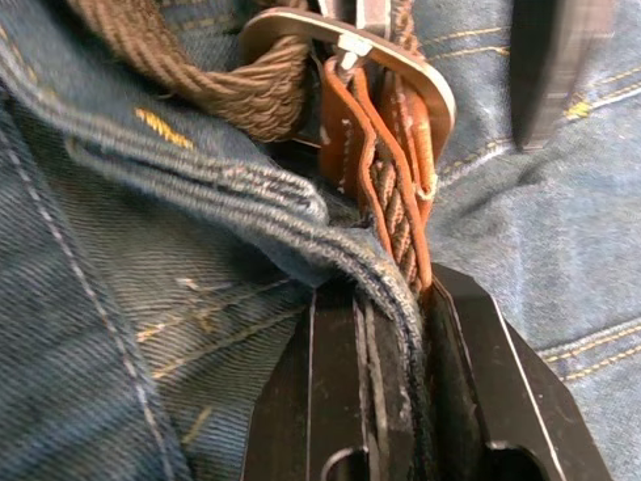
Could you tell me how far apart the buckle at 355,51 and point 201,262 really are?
5.0 cm.

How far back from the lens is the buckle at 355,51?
9.1 cm.

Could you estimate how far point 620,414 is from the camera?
13.9 cm.

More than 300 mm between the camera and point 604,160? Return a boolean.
False

